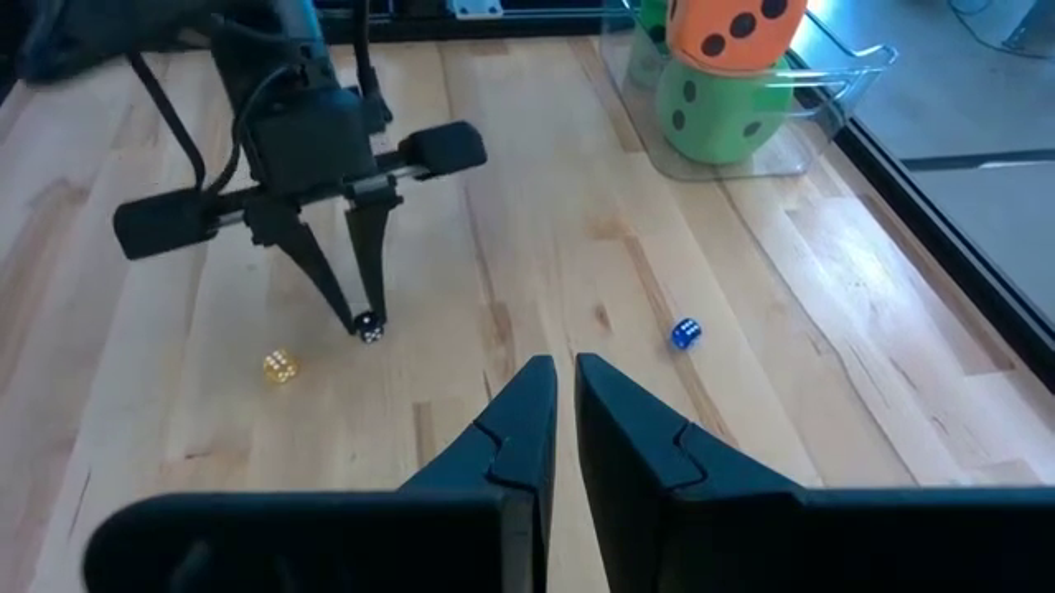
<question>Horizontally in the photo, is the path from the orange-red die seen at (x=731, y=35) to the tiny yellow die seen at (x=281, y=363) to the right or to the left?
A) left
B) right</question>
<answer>A</answer>
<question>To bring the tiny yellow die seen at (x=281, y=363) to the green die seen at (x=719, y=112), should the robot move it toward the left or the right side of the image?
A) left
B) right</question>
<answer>B</answer>
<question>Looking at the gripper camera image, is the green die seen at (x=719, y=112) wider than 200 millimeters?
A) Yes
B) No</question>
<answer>B</answer>
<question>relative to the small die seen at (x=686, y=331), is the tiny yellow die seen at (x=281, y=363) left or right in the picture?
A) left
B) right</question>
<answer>A</answer>
